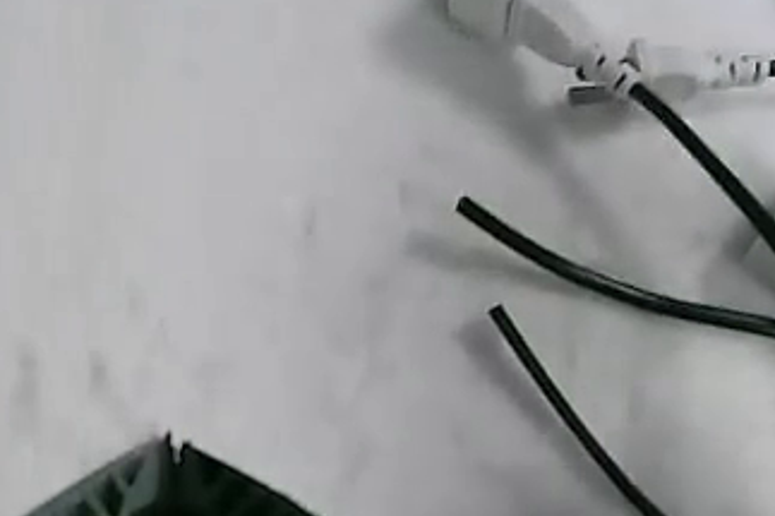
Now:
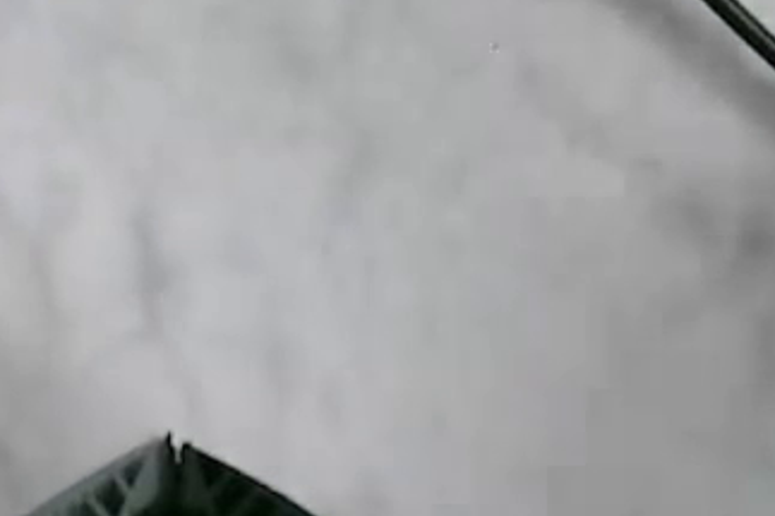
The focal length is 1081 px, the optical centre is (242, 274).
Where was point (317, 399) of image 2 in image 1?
out of view
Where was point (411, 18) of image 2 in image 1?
[398, 394]
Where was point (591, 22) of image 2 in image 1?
[497, 412]
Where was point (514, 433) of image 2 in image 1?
out of view
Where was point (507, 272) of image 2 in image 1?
out of view
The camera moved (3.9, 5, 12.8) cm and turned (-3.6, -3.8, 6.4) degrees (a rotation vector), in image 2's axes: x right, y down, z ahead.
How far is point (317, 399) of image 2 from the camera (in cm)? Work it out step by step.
In image 1: out of view, so can't triangulate
Depth: about 17.0 cm
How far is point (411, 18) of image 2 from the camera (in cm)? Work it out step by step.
In image 1: (398, 394)
Lens distortion: small
With the camera's turn undone = (398, 394) rotated by (3.6, 3.8, -6.4) degrees = (480, 305)
Disparity in y = 305 - 18 = 287 px
Pixels from centre = 305 - 274 = 31 px
Depth = (focal length * move down - pixels from centre * move ahead) / disparity = (1081 * 5 - 31 * 12.8) / 287 = (5405 - 396.8) / 287 = 5008.2 / 287 = 17.5 cm
